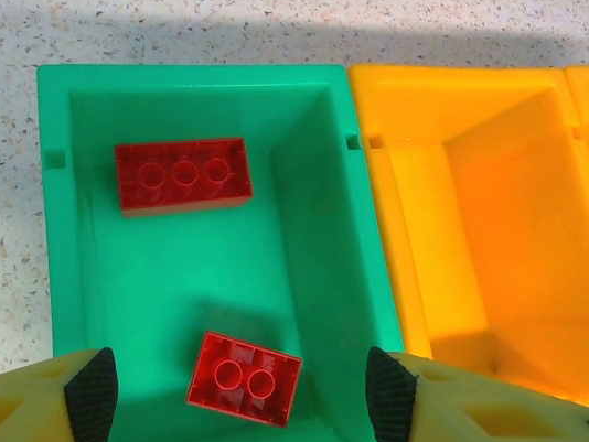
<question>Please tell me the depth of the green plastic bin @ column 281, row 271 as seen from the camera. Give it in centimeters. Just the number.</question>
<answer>23.2</answer>
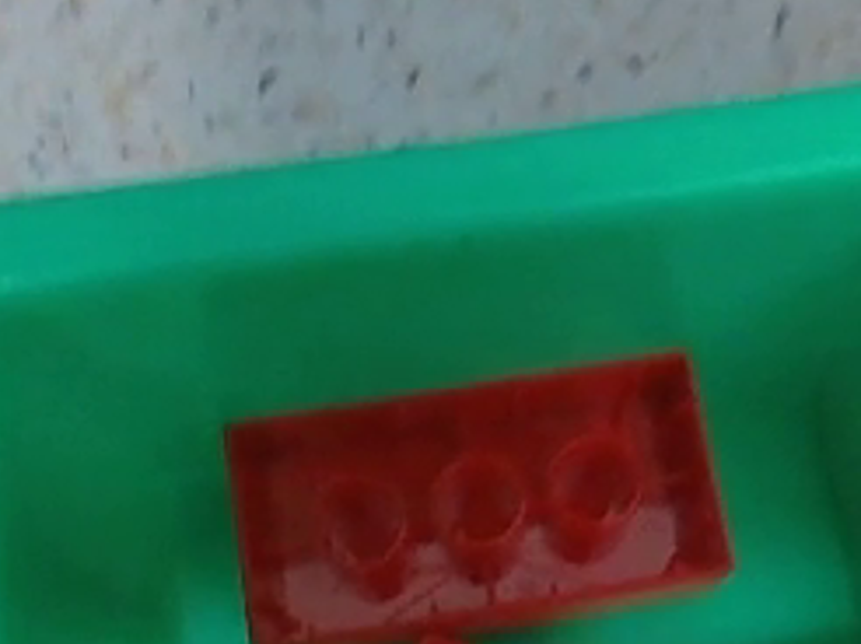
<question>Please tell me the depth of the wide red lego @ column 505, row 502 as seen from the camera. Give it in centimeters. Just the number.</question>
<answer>18.3</answer>
